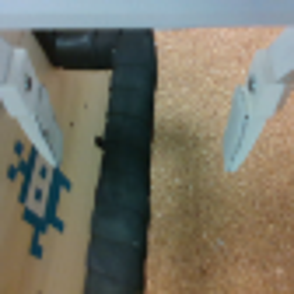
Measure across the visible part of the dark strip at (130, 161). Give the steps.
Actual size: about 2.4 cm
Edge pixels: (104, 159), (150, 164)
Size in the image = sqrt((150 - 104)^2 + (164 - 159)^2) = 46 px
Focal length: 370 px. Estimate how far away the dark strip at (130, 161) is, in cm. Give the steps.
Depth = focal length * actual size / size in the image = 370 * 2.4 / 46 = 19.3 cm
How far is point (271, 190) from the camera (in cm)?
31.6
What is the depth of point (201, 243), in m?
0.306
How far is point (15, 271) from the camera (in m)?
0.207
